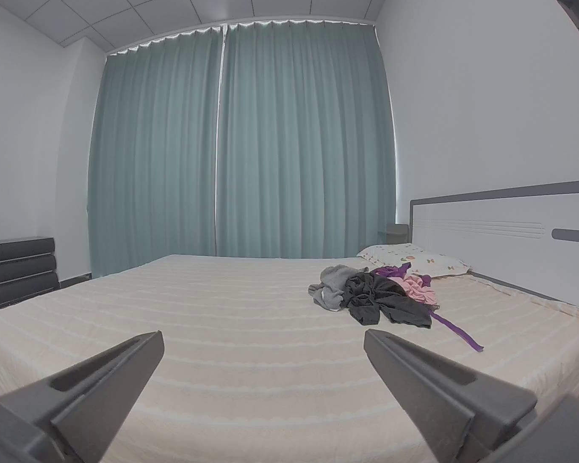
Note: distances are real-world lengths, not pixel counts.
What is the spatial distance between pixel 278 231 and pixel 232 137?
0.98 metres

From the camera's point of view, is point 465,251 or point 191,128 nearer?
point 465,251

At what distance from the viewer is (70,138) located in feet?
5.08

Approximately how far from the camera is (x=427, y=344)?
18.98 inches

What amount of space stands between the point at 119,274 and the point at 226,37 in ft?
8.31

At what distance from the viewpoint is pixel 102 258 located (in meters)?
1.95

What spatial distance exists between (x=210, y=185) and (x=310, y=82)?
1.40 meters

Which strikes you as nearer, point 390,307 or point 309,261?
point 390,307

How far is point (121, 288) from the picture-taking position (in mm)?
767

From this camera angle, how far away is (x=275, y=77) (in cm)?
187.6

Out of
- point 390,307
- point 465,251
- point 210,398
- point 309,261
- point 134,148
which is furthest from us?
point 134,148

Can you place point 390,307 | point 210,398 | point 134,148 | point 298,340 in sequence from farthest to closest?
point 134,148, point 390,307, point 298,340, point 210,398

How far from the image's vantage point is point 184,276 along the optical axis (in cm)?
104.7

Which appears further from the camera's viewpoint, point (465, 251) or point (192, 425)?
point (465, 251)

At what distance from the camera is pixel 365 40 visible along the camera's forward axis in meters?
1.86

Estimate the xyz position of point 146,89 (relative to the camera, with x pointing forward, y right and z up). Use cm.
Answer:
(182.9, -153.6, 158.0)

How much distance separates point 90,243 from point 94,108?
5.433ft

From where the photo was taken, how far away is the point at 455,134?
1121 millimetres

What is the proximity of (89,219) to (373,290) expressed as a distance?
2.85 m

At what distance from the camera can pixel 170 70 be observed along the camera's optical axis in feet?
5.99

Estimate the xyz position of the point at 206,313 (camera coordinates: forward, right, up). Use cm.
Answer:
(64.7, -26.2, -26.7)

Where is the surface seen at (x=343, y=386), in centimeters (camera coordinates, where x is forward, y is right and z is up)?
(36.3, 10.9, -29.3)

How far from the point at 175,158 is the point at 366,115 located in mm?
1897
